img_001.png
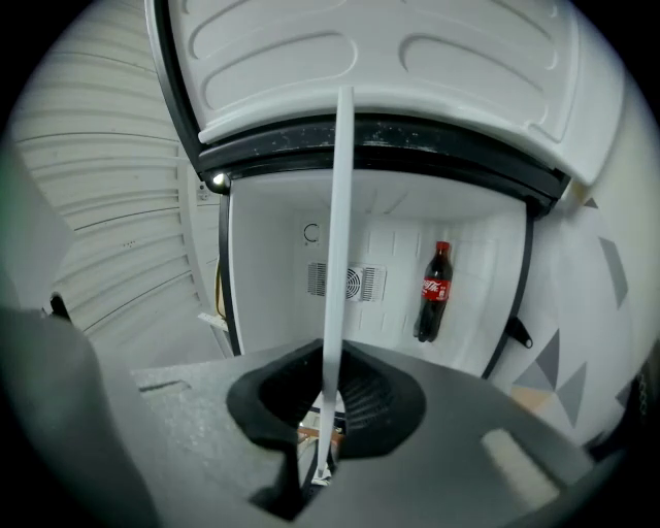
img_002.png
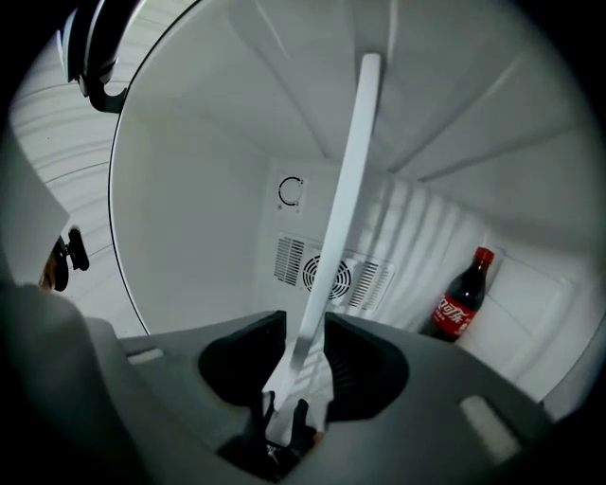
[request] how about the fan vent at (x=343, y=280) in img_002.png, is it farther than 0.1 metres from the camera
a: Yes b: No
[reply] a: Yes
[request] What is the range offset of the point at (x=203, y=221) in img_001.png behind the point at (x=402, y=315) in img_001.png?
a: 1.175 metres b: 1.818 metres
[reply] a: 1.175 metres
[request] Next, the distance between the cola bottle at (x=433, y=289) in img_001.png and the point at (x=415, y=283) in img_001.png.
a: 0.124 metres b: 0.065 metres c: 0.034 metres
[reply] b: 0.065 metres
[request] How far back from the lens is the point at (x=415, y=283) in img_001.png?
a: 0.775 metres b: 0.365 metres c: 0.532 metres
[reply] b: 0.365 metres
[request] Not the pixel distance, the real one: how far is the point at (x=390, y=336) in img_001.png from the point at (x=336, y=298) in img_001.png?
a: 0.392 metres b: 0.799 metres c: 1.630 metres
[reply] a: 0.392 metres
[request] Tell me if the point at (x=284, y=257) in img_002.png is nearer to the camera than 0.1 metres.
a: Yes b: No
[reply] b: No
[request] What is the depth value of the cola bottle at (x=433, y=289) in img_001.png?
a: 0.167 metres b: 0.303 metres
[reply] b: 0.303 metres
